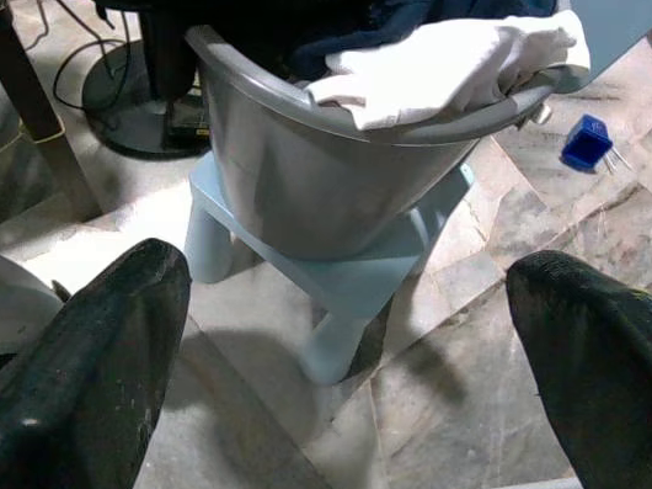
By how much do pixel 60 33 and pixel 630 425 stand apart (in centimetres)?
120.4

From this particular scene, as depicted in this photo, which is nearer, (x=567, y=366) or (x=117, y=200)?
(x=567, y=366)

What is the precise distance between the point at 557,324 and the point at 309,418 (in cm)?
74.0

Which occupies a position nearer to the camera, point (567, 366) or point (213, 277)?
point (567, 366)

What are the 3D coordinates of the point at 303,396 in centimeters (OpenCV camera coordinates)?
(-3.6, 24.3, 78.6)

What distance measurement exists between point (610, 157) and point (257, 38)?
1.014 meters

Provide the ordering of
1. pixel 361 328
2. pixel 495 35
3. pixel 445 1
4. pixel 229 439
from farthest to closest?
pixel 229 439 > pixel 361 328 > pixel 445 1 > pixel 495 35

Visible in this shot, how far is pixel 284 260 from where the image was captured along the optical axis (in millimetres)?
582

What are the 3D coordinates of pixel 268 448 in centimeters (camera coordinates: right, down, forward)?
(-8.7, 31.2, 74.7)

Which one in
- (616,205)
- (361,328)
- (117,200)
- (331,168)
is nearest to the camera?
(331,168)

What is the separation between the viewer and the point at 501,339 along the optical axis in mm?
875

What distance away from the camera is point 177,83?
38.1 centimetres

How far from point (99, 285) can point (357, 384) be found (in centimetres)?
77.0

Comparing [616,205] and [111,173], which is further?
[616,205]

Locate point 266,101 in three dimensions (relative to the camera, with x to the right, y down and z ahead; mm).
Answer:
(-37, -87, 300)

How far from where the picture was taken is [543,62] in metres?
0.316

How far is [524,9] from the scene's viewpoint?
34.0 cm

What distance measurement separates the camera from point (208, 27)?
12.15 inches

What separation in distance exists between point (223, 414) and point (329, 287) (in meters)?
0.322

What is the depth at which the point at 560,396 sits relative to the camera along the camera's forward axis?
0.282 ft

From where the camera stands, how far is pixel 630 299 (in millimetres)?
73

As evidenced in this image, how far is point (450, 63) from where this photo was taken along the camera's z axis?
0.946 feet

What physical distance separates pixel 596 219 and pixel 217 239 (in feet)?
2.506
